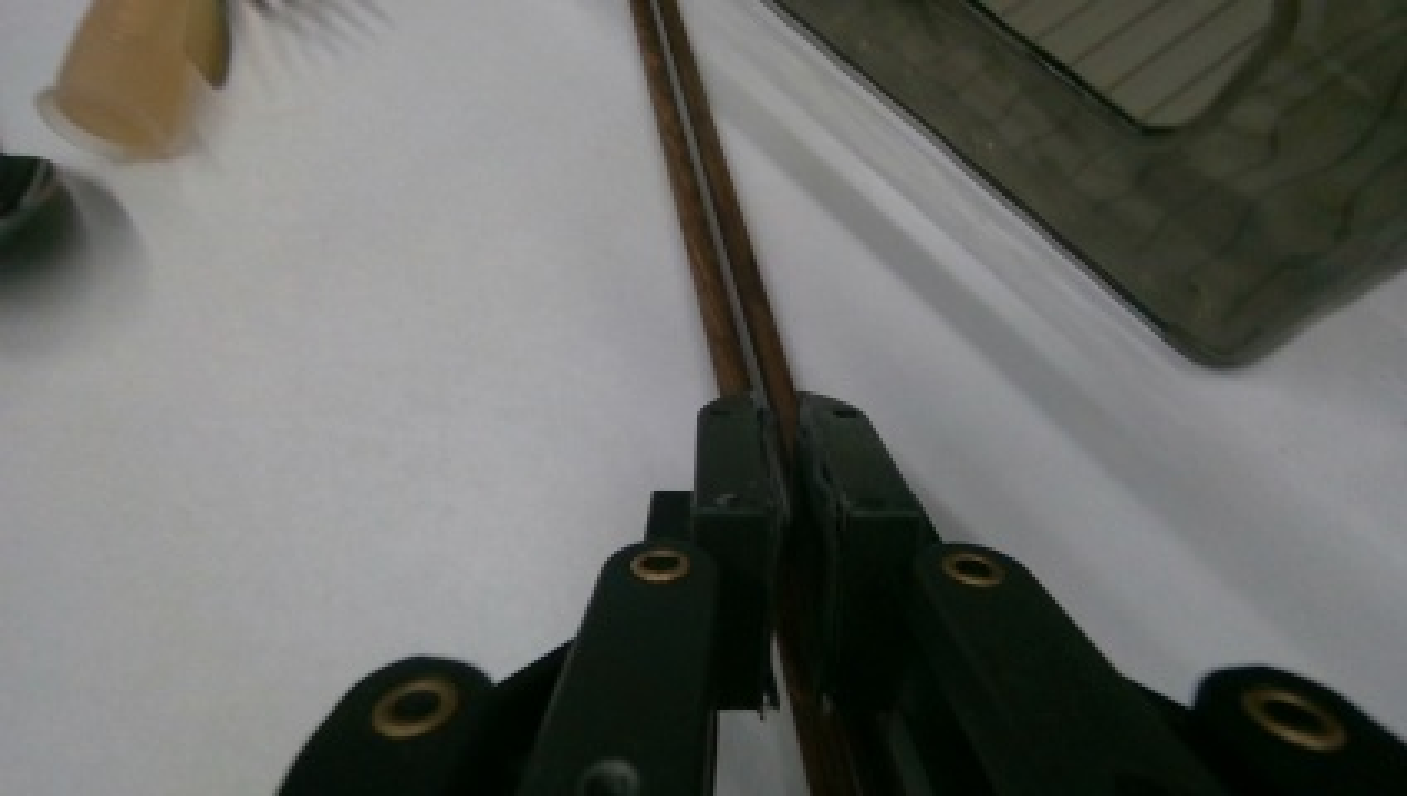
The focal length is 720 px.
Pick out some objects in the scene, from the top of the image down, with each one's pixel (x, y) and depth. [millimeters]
1. beige plastic cup: [124, 87]; 150 mm
2. gray transparent plastic tray: [1236, 170]; 109 mm

